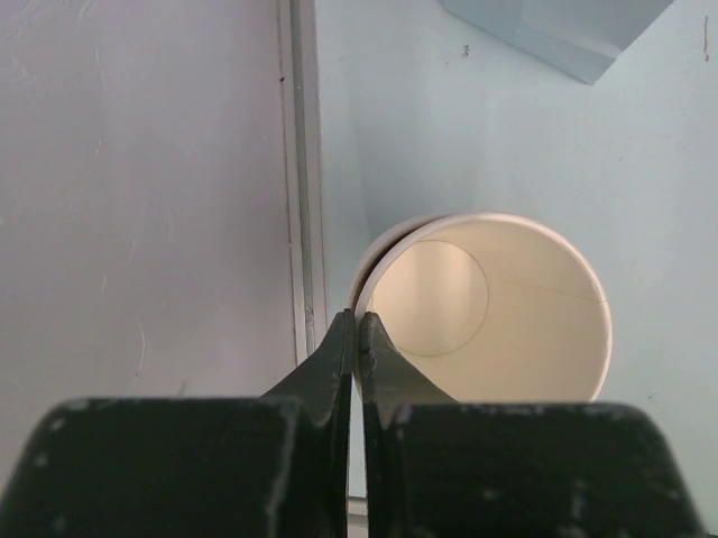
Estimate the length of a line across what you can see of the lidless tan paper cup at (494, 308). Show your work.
Physical size ≈ 8.9 cm
Opposite edges: (352, 308), (608, 308)
Size in pixels = 608 − 352 = 256 px
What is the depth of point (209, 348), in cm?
27.5
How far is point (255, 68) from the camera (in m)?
0.33
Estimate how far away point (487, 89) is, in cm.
28.9
